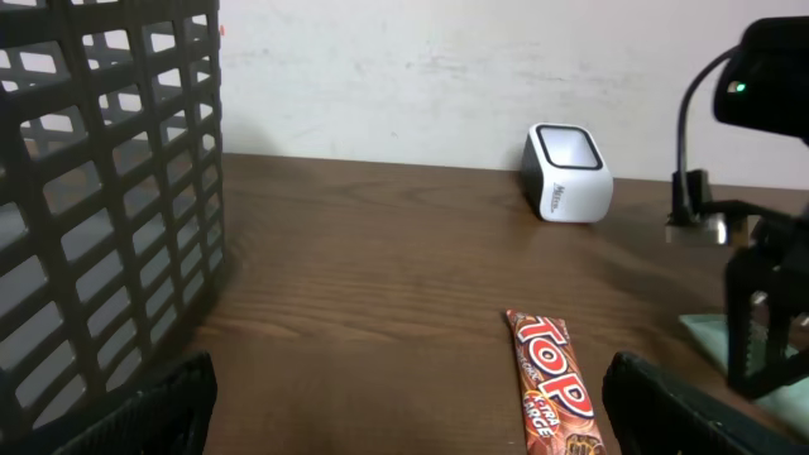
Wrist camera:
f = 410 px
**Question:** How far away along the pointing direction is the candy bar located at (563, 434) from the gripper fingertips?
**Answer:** Approximately 99 millimetres

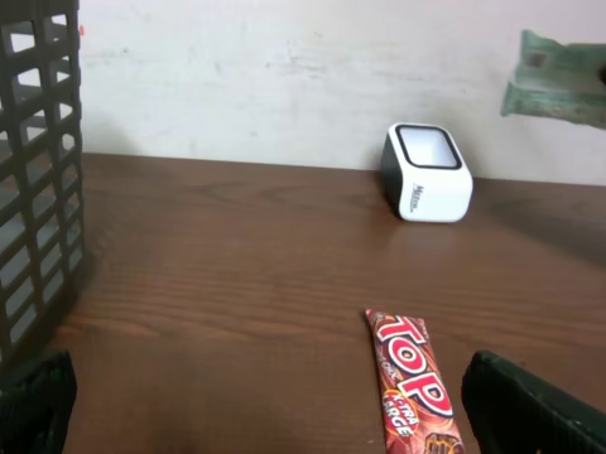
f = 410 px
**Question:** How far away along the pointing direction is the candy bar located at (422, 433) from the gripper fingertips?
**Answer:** Approximately 99 millimetres

